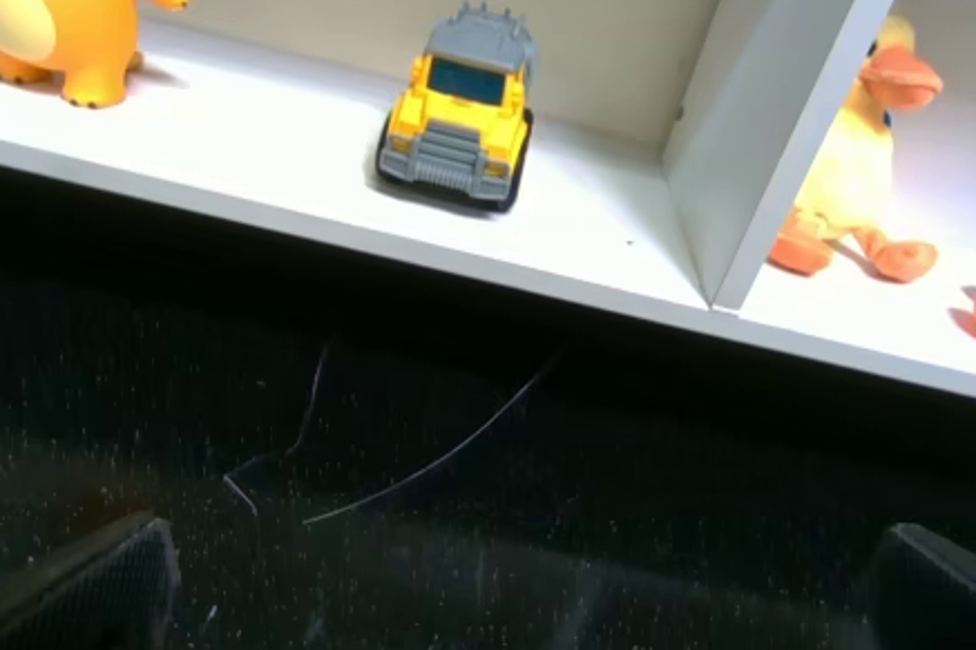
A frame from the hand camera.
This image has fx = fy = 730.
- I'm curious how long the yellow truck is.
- My estimate is 3.0 in.
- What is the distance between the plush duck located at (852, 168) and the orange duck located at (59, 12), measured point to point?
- Around 14.0 in, point to point.
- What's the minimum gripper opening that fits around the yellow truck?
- 2.1 in
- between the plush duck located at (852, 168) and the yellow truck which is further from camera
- I think the plush duck.
